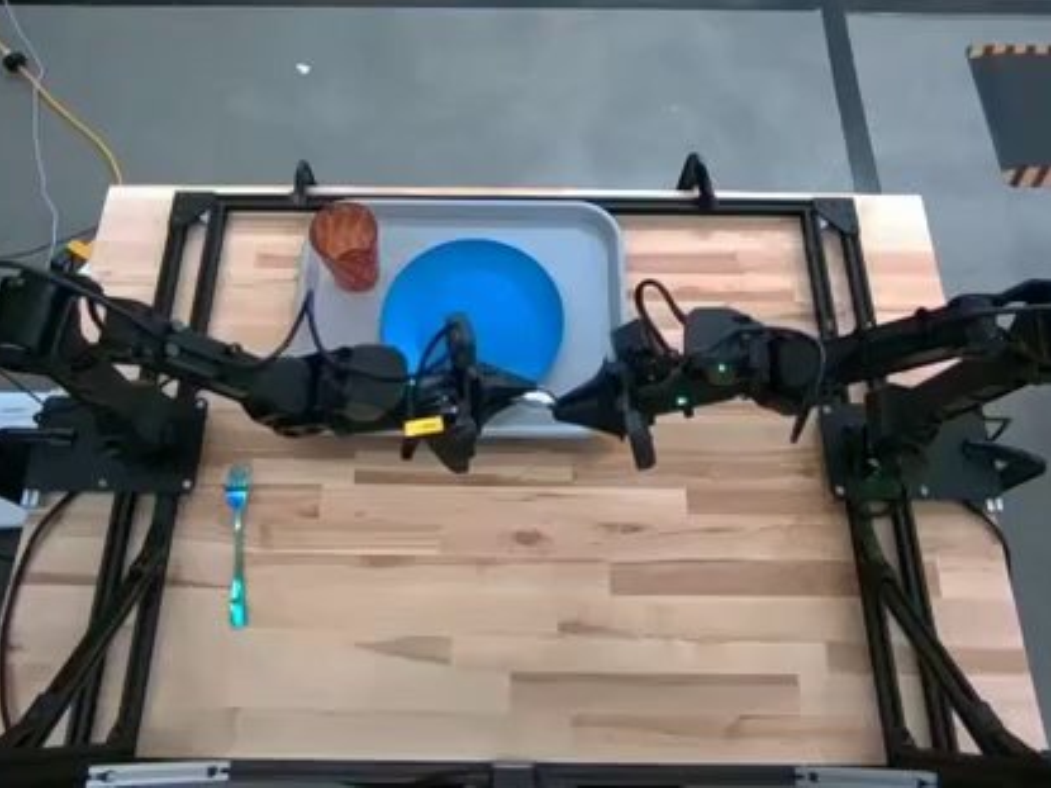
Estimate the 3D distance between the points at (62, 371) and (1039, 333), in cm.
85.1
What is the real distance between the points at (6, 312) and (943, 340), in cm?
80.5
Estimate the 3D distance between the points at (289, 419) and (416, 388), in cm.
12.9
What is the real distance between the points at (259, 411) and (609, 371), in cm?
36.8
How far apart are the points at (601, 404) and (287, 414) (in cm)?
32.2
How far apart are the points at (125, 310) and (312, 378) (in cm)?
19.4
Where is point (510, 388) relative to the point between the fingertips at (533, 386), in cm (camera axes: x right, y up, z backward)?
-2.5, -0.1, 2.1
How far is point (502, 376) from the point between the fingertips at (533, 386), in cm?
3.7
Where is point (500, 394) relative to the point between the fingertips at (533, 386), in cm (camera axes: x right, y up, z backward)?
-3.6, -0.7, 2.3
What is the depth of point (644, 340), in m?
0.813
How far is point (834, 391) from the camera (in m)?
0.813
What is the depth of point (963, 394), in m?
0.803
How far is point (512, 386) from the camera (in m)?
0.861
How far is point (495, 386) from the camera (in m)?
0.849
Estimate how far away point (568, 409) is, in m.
0.876
